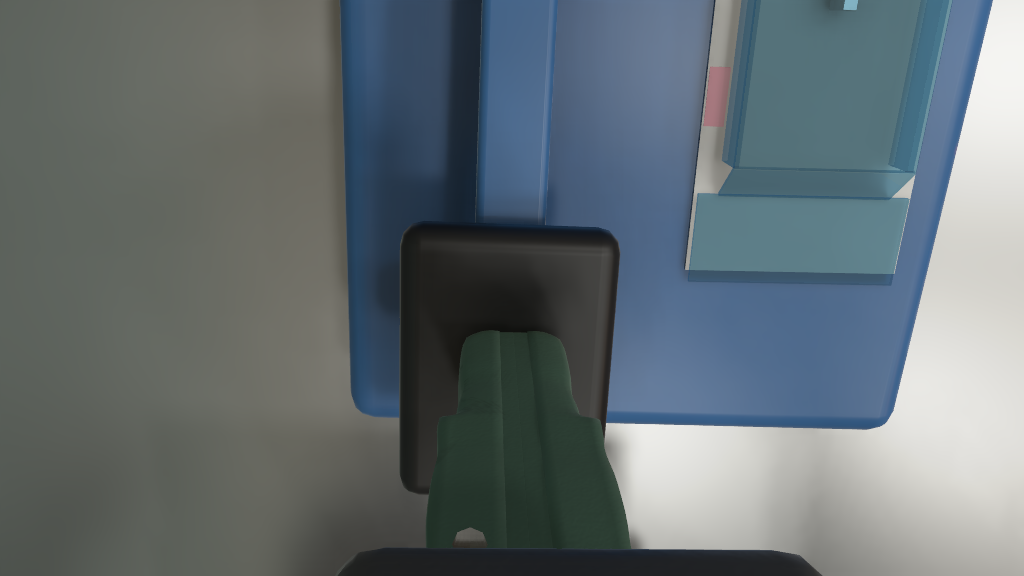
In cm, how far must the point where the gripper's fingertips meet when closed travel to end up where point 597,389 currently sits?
2.0

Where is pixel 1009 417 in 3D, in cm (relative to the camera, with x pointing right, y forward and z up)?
(19.1, 29.4, -5.0)

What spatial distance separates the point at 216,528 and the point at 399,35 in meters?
0.211

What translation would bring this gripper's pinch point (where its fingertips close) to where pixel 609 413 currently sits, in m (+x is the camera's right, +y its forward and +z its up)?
(0.030, 0.064, -0.021)

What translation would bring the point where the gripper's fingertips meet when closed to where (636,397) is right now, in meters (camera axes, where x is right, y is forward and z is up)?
(0.037, 0.062, -0.016)

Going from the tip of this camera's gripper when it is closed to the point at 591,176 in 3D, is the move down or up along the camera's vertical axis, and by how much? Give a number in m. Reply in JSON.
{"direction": "up", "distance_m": 0.047}

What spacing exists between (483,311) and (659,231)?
0.070m

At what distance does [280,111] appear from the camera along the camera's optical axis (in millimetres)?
247

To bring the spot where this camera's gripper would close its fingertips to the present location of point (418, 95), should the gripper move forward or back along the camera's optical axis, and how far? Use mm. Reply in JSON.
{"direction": "forward", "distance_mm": 30}

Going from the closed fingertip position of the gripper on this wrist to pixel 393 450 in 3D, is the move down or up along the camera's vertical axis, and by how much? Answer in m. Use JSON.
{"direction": "down", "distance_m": 0.045}

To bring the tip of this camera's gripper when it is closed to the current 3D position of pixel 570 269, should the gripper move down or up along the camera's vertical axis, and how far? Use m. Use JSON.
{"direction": "up", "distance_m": 0.021}

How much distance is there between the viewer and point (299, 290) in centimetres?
26.8

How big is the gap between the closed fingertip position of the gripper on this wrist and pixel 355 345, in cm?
7.2

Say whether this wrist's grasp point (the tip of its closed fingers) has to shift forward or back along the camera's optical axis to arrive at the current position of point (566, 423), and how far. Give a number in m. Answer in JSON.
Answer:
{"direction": "back", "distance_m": 0.041}

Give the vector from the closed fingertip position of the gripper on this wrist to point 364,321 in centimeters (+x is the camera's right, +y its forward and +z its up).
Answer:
(-4.2, 5.2, 0.8)

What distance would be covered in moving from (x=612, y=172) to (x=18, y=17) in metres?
0.188

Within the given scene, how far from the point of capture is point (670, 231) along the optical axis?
0.213m

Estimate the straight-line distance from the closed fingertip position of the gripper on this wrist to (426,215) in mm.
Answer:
60

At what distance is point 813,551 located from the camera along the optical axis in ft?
1.027

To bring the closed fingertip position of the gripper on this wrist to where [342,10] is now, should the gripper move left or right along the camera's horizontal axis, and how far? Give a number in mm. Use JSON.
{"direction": "left", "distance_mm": 43}
